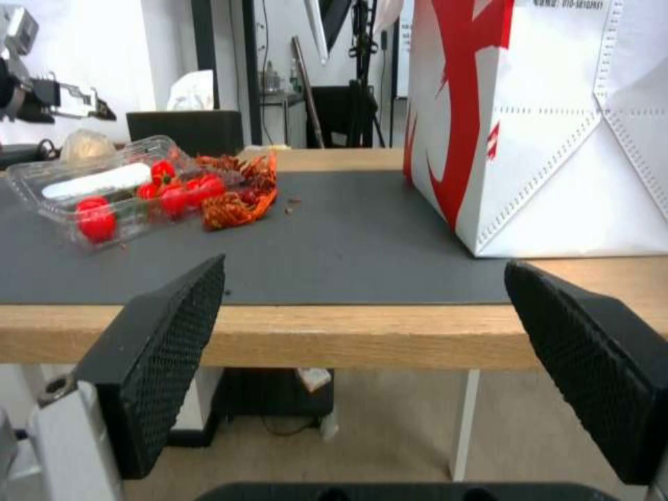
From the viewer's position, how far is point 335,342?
21.9 centimetres

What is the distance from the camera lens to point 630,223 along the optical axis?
29.3 cm

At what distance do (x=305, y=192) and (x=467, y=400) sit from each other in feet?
2.437

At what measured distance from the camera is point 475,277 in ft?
0.887

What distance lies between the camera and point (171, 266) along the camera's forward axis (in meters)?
0.304

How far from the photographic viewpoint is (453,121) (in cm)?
32.6

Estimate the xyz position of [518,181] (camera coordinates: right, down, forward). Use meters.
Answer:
(0.152, -0.043, 0.280)

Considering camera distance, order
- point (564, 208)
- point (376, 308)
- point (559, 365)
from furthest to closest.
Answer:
point (564, 208)
point (376, 308)
point (559, 365)

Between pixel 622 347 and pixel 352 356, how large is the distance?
0.522 ft

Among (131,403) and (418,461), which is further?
(418,461)

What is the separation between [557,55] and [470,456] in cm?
105.0

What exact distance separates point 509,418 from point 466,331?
1.192 meters

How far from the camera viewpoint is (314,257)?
0.313 meters

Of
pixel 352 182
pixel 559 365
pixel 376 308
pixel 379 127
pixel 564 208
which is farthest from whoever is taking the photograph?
pixel 379 127

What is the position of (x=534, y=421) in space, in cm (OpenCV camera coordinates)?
(70.3, 45.6, 118.5)

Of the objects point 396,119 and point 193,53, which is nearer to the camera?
point 193,53

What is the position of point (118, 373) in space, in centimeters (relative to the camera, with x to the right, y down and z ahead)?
(-4.5, 1.9, 7.0)

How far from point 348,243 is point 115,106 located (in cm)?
75.5

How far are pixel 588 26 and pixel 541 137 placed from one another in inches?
2.63

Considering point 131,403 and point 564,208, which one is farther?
point 564,208

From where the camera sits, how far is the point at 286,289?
10.43 inches

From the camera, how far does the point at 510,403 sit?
1.246 meters

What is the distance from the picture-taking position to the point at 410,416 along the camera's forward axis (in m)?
1.241
